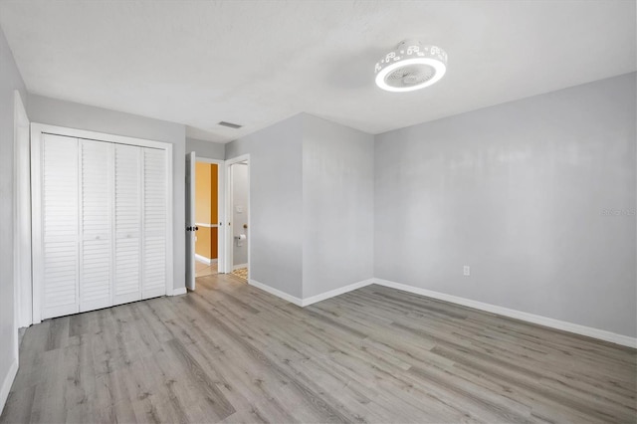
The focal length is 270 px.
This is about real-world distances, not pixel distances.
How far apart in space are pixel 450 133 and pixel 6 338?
471 cm

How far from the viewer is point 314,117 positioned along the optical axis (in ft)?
12.1

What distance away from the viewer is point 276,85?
277 cm

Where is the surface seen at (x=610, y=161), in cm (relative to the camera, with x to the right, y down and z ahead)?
(279, -48, 261)

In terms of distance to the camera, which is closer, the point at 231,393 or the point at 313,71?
the point at 231,393

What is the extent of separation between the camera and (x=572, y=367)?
2186 millimetres

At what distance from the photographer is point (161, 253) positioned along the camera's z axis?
3824mm

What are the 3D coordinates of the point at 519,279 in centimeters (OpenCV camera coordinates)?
(231, 77, 315)

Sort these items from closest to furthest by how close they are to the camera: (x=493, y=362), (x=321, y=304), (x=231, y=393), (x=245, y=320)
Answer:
(x=231, y=393) → (x=493, y=362) → (x=245, y=320) → (x=321, y=304)

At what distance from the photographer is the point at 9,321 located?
1.89 metres

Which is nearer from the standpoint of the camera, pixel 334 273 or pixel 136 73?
pixel 136 73

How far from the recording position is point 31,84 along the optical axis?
271 cm

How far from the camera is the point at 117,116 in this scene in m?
3.46

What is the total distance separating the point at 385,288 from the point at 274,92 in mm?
3256

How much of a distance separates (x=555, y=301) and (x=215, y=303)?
396 cm

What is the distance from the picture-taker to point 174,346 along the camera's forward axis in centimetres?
248

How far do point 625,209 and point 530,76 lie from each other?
1.53 meters

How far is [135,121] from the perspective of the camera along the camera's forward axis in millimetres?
3592

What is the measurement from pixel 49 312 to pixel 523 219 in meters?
5.45

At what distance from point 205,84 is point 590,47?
10.8 feet

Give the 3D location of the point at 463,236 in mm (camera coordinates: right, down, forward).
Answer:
(1914, 322, 3609)

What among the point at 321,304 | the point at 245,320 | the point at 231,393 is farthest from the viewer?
the point at 321,304

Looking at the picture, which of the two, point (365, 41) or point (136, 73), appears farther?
point (136, 73)
